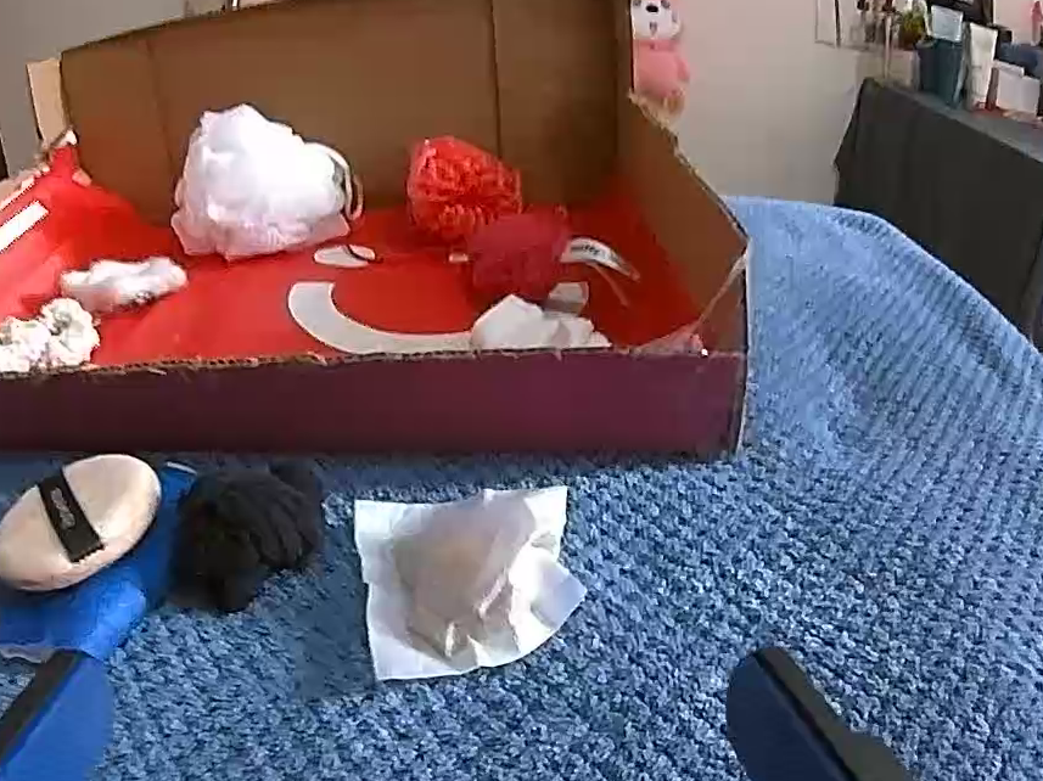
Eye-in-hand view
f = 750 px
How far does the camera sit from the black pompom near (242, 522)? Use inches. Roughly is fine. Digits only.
7
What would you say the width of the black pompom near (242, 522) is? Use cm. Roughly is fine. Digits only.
4
